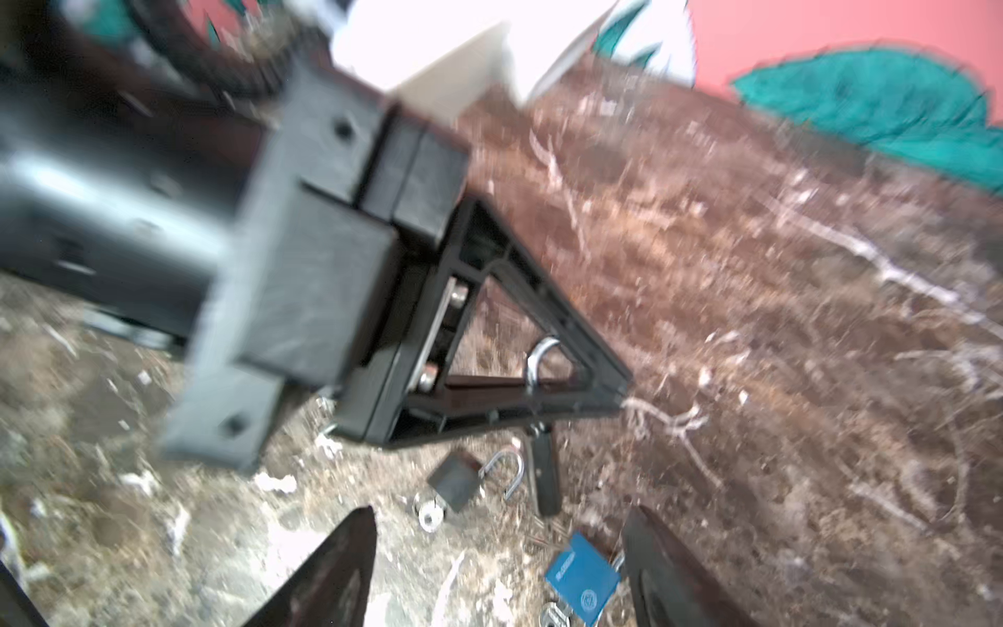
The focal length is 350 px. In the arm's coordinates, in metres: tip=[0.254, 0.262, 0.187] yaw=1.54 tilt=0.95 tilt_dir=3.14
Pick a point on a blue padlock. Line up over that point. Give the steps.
Blue padlock: pixel (583, 578)
Spot straight below the gripper: (502, 524)
Gap right in the picture ≈ 0.051 m
Gap up in the picture ≈ -0.028 m
Picture right, in the arm's axes = (cos(yaw), sin(yaw)) = (cos(1.54), sin(1.54)) = (0.031, 1.000)
Picture up, in the arm's axes = (-sin(yaw), cos(yaw)) = (-1.000, 0.031)
Move = gap right * picture right + gap up * picture up = 0.051 * (0.031, 1.000) + (-0.028) * (-1.000, 0.031) = (0.030, 0.050) m
Goal = tip + move = (0.254, 0.262) + (0.030, 0.050) = (0.284, 0.312) m
Length of the move = sqrt(0.030^2 + 0.050^2) = 0.058 m
Lined up to begin with (within 0.02 m)? 0.058 >= 0.02, so no
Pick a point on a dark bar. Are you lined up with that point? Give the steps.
Dark bar: pixel (545, 477)
Spot straight below the gripper: (502, 524)
Gap right in the picture ≈ 0.017 m
Gap up in the picture ≈ 0.014 m
Picture right, in the arm's axes = (cos(yaw), sin(yaw)) = (cos(1.54), sin(1.54)) = (0.031, 1.000)
Picture up, in the arm's axes = (-sin(yaw), cos(yaw)) = (-1.000, 0.031)
Move = gap right * picture right + gap up * picture up = 0.017 * (0.031, 1.000) + 0.014 * (-1.000, 0.031) = (-0.013, 0.017) m
Goal = tip + move = (0.254, 0.262) + (-0.013, 0.017) = (0.241, 0.279) m
Length of the move = sqrt((-0.013)^2 + 0.017^2) = 0.021 m
Lined up (within 0.02 m)? 0.021 >= 0.02, so no
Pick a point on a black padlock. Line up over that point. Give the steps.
Black padlock: pixel (456, 481)
Spot straight below the gripper: (502, 524)
Gap right in the picture ≈ -0.032 m
Gap up in the picture ≈ 0.026 m
Picture right, in the arm's axes = (cos(yaw), sin(yaw)) = (cos(1.54), sin(1.54)) = (0.031, 1.000)
Picture up, in the arm's axes = (-sin(yaw), cos(yaw)) = (-1.000, 0.031)
Move = gap right * picture right + gap up * picture up = -0.032 * (0.031, 1.000) + 0.026 * (-1.000, 0.031) = (-0.027, -0.031) m
Goal = tip + move = (0.254, 0.262) + (-0.027, -0.031) = (0.227, 0.231) m
Length of the move = sqrt((-0.027)^2 + (-0.031)^2) = 0.041 m
Lined up to begin with (within 0.02 m)? 0.041 >= 0.02, so no
